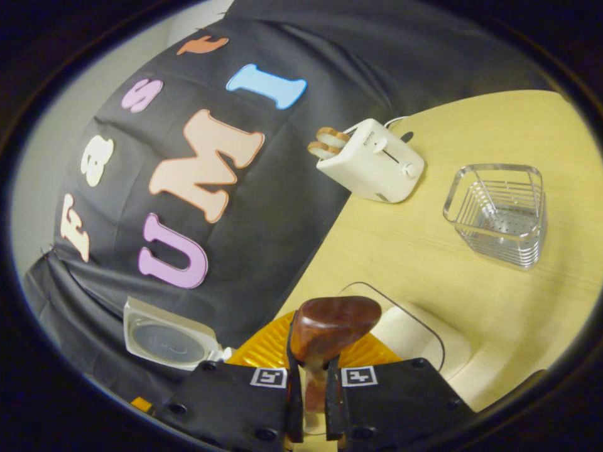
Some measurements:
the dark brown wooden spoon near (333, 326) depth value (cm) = 6.2
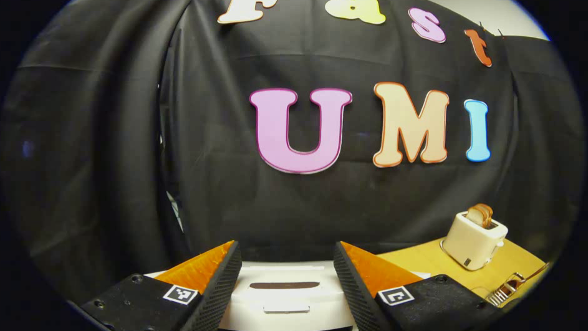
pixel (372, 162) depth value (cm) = 57.6
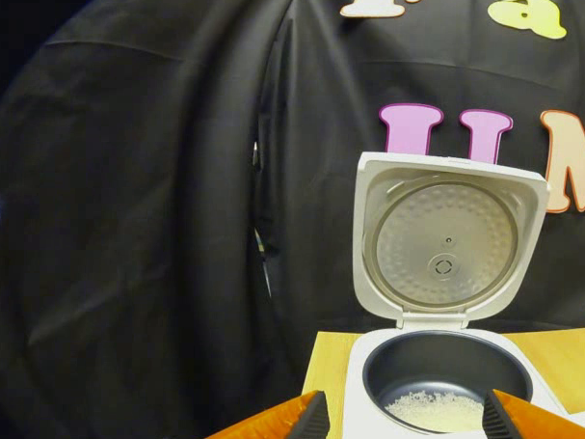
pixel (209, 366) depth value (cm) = 57.7
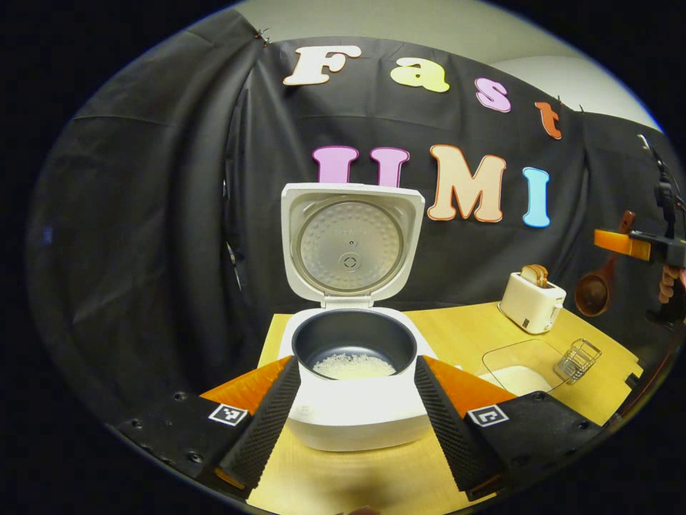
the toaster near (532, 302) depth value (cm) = 48.6
